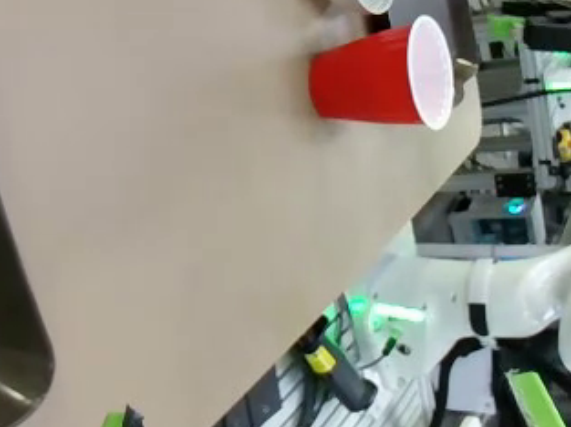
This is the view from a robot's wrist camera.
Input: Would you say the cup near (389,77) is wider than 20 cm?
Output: no
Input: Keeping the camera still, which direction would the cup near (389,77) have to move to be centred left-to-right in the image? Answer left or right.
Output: left
